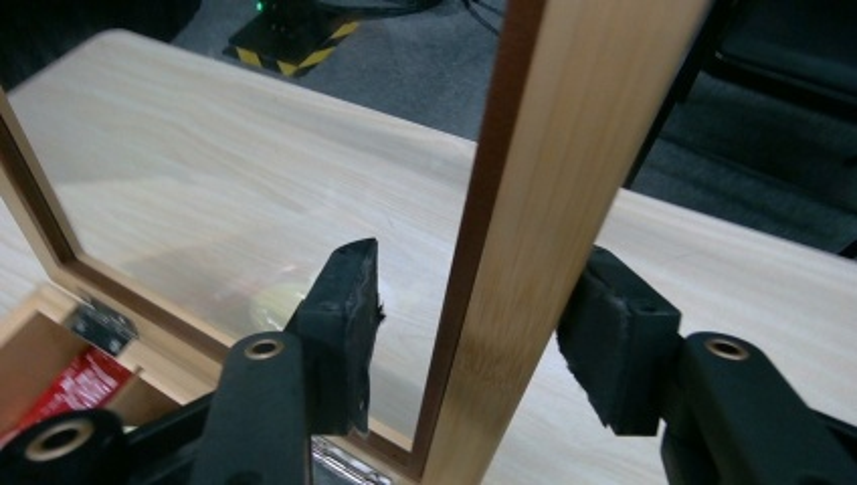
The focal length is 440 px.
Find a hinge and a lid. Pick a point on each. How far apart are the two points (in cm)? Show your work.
Hinge: pixel (96, 322), depth ≈ 20.7 cm
Lid: pixel (213, 174), depth ≈ 34.9 cm
Difference in the image plane ≈ 9.3 cm
Depth difference = 34.9 − 20.7 = 14.2 cm
Straight-line distance = √(difference in the image plane² + depth difference²) = √(9.3² + 14.2²) = 17.0 cm
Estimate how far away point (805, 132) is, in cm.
118.3
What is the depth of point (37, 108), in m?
0.404
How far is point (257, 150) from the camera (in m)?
0.362
